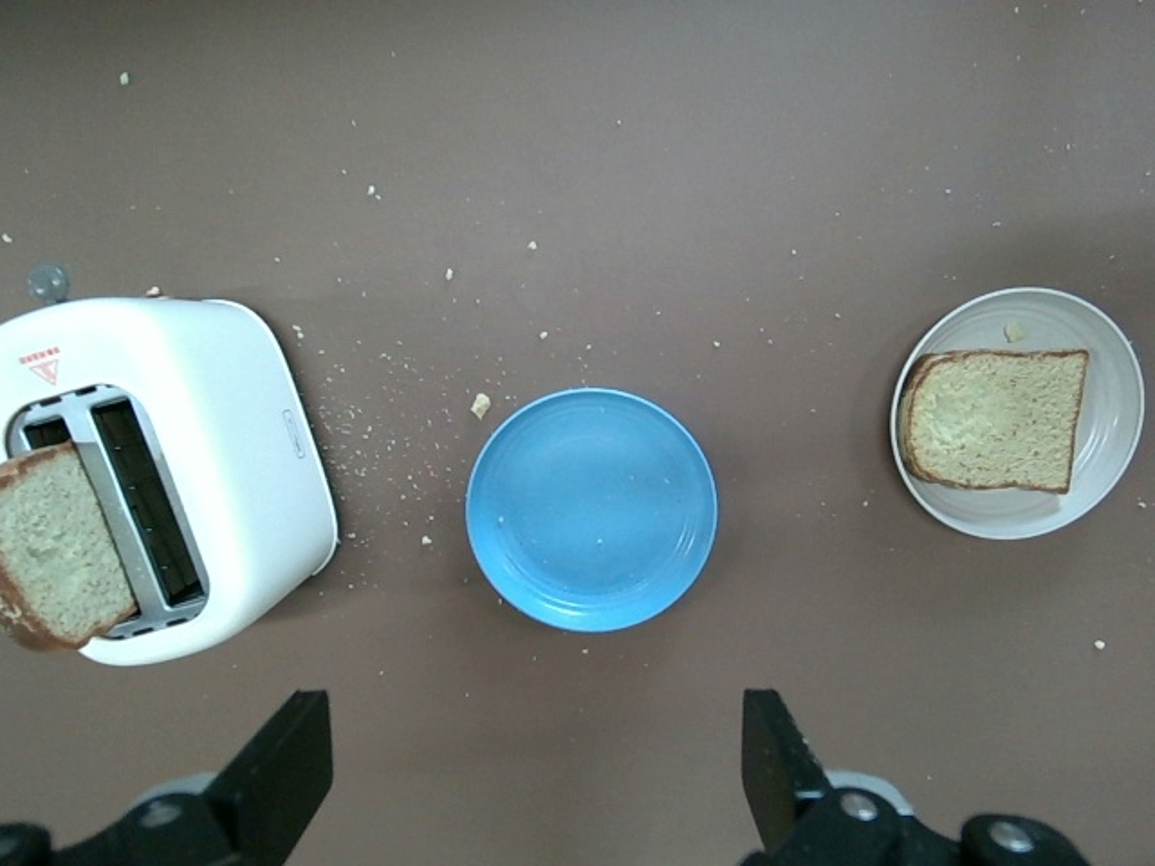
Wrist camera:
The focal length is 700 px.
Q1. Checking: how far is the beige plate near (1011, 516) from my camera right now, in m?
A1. 0.56m

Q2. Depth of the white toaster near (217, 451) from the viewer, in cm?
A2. 42cm

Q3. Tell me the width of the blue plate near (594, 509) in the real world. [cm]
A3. 20cm

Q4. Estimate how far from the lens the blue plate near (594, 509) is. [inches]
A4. 22in

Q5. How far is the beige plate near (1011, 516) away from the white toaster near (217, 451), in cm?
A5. 58cm

